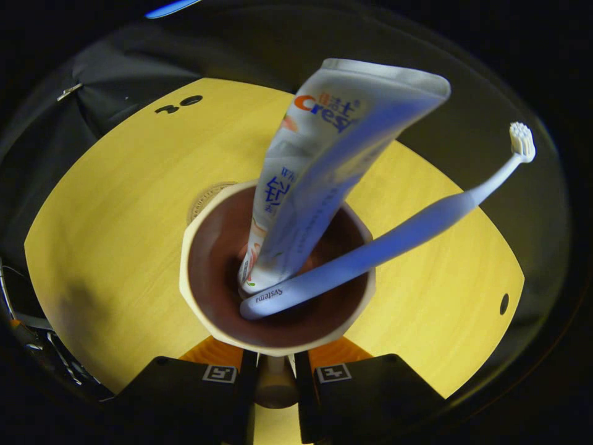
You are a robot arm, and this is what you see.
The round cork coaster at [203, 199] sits 9 inches from the camera.
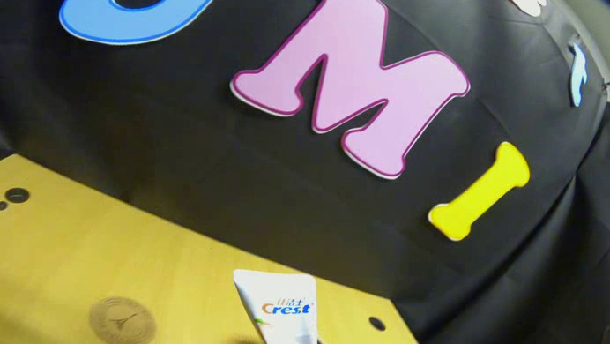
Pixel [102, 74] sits 15 inches from the camera.
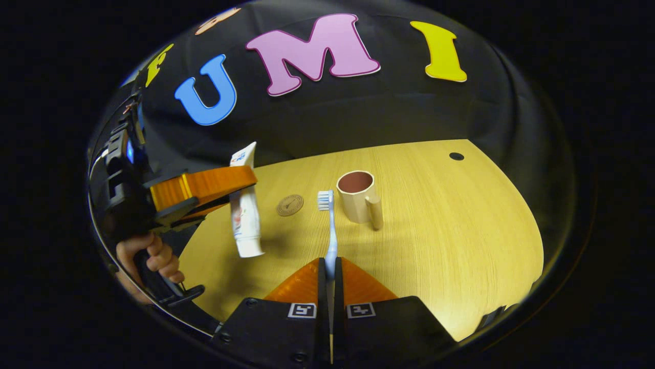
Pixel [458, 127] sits 18 inches from the camera.
